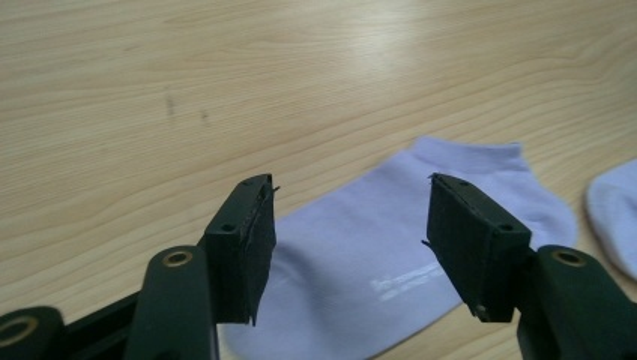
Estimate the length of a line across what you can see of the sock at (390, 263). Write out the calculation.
True size ≈ 8.0 cm
Endpoints: (346, 185), (426, 325)
Apparent size = √((426 - 346)² + (325 - 185)²) = 161 px
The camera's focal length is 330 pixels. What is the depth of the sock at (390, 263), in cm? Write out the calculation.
Depth = focal length · true size / apparent size = 330 · 8.0 / 161 = 16.4 cm
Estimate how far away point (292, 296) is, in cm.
14.9
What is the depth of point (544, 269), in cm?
6.2
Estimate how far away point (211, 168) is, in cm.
19.4
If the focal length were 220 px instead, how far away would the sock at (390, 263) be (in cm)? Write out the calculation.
Depth = focal length · true size / apparent size = 220 · 8.0 / 161 = 10.9 cm
